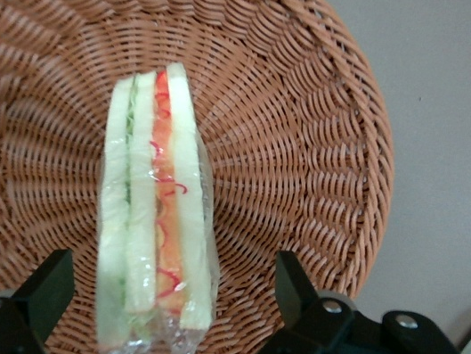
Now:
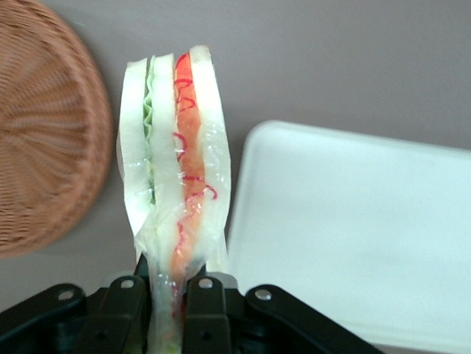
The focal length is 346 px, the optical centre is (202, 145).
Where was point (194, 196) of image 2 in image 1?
moved
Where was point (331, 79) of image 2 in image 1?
out of view
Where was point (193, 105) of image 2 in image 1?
moved
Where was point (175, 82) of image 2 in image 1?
moved
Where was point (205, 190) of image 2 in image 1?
moved
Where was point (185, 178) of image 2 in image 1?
moved
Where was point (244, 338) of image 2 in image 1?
on the gripper
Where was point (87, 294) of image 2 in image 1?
on the gripper
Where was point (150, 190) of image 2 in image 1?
moved
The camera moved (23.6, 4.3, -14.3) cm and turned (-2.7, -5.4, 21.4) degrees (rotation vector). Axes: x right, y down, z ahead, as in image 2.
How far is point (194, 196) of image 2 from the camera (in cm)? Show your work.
Same point in image 1: it moved, so can't triangulate
Depth: about 13.9 cm
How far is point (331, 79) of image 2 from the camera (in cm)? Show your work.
Same point in image 1: out of view, so can't triangulate
Depth: about 39.7 cm
